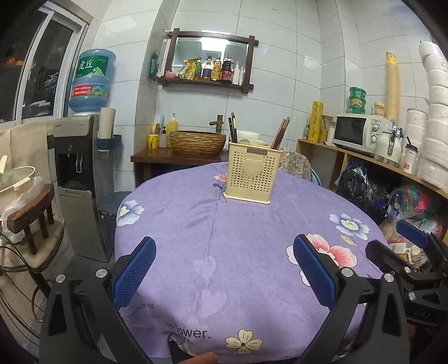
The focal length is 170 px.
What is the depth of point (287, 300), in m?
0.184
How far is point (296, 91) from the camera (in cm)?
128.4
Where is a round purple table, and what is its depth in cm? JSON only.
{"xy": [238, 252], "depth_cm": 27.5}
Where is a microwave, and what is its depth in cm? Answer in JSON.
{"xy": [361, 131], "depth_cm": 78.4}
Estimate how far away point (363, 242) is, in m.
0.308
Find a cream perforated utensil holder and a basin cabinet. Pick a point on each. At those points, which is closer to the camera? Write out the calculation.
Cream perforated utensil holder: at (252, 172), depth: about 44.8 cm
Basin cabinet: at (179, 156), depth: about 96.4 cm
Comparison: 44.8 < 96.4
Closer: cream perforated utensil holder
